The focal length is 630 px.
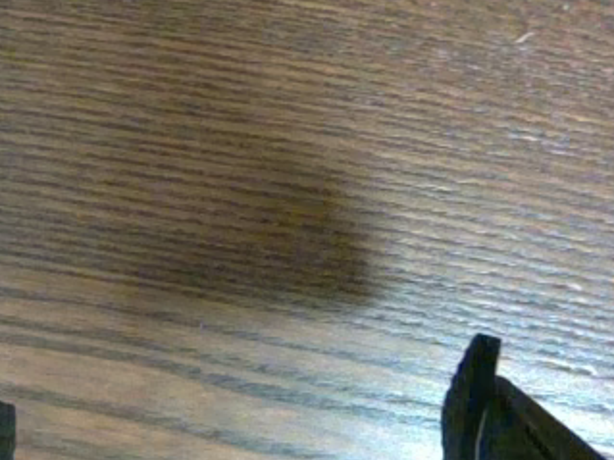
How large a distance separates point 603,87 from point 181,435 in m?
0.102

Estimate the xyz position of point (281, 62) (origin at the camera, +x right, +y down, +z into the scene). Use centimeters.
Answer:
(-0.5, -3.0, 11.0)

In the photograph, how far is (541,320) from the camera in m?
0.130

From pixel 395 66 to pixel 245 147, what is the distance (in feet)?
0.100

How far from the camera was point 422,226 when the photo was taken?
0.122 meters

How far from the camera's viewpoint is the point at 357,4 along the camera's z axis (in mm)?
111

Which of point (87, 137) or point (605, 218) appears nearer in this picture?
point (87, 137)

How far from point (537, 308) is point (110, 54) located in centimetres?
9.3

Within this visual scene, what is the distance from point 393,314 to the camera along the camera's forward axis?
12.4 cm

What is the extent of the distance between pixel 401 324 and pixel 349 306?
0.011m

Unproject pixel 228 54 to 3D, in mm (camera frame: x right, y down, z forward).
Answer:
(-14, -31, 108)

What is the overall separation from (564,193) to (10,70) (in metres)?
0.104

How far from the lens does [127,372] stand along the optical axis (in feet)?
0.382

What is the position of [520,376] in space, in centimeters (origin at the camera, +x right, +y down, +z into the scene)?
(4.0, 2.8, 13.2)

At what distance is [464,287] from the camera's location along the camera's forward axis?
12.6 cm

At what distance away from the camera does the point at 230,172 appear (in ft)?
0.369

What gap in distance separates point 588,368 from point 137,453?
8.9 centimetres

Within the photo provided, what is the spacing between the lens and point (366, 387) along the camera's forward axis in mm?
126

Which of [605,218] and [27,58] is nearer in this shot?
[27,58]

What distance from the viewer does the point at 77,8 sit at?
101mm
